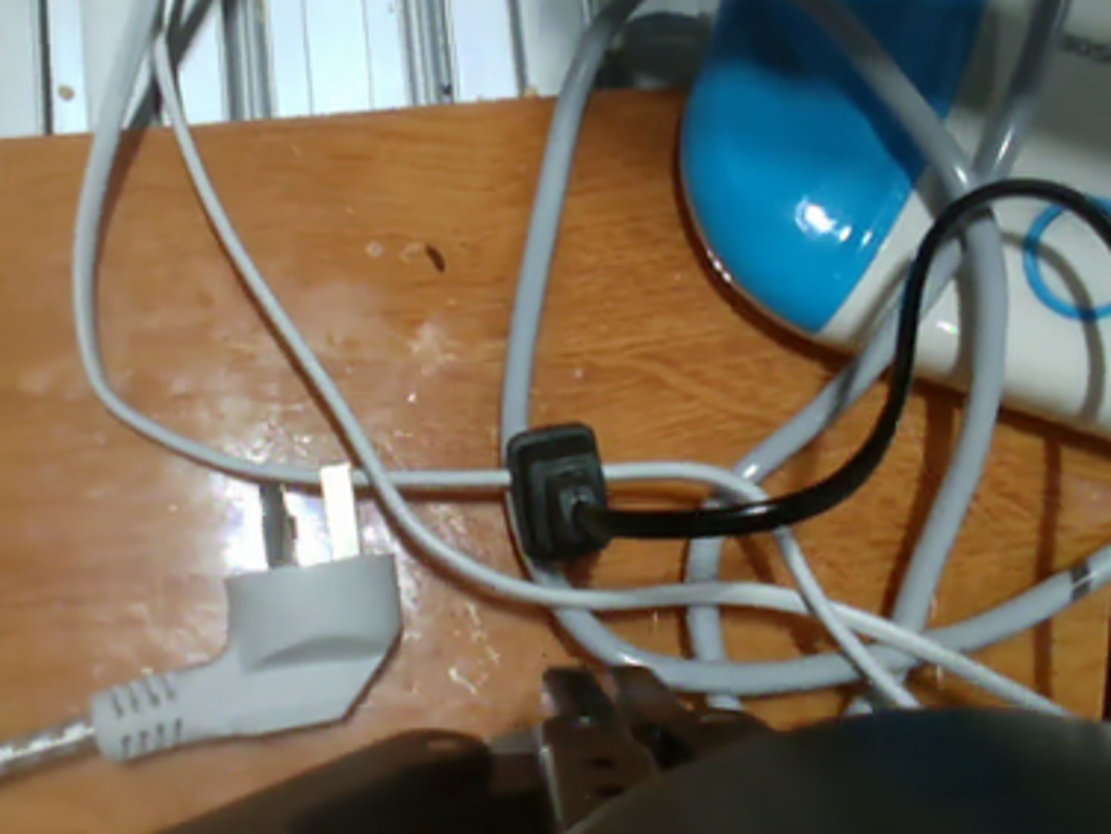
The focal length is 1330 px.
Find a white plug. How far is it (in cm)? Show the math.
Pixel: (284, 682)
Opposite edges: (226, 613), (332, 719)
Apparent span = √((332 - 226)² + (719 - 613)²) = 150 px
Real span ≈ 3.0 cm
Distance from the camera = focal length · real span / apparent span = 1330 · 3.0 / 150 = 26.6 cm
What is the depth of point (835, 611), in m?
0.274
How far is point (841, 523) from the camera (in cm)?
30.4
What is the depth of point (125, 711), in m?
0.268
